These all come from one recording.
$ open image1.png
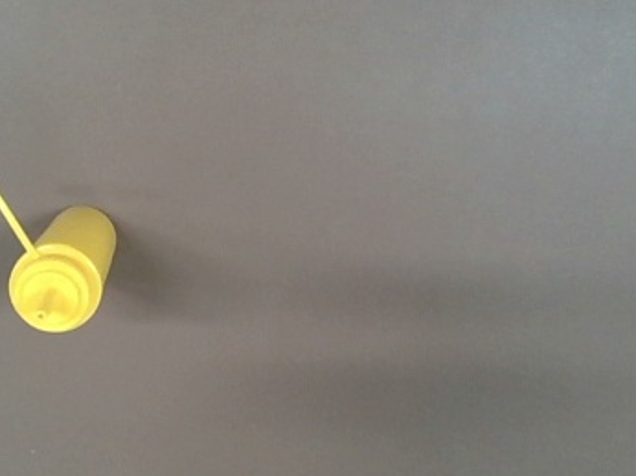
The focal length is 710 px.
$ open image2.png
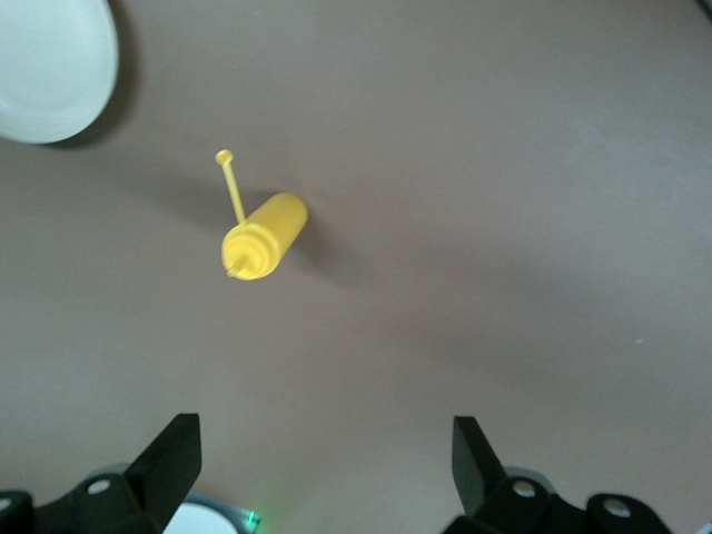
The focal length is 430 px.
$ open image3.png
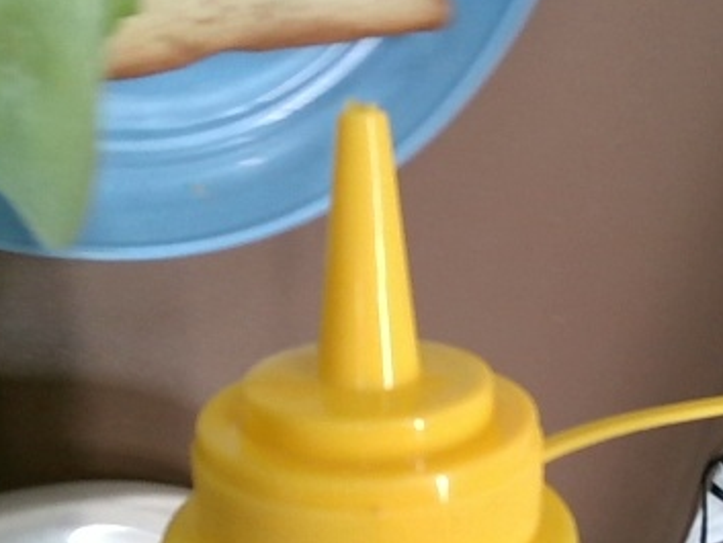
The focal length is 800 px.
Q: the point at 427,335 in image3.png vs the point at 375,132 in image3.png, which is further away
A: point at 427,335 in image3.png
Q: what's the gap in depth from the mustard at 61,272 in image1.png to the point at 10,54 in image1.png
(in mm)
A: 112
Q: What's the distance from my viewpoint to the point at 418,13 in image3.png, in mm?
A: 198
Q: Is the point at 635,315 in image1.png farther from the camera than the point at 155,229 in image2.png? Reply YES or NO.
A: YES.
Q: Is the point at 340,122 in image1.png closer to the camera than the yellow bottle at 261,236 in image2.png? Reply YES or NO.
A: NO.
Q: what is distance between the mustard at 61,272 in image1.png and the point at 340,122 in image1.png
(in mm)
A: 241
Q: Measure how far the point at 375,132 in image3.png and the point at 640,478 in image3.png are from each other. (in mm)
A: 404
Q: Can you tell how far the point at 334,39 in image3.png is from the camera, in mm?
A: 191
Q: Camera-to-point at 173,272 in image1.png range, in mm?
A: 503
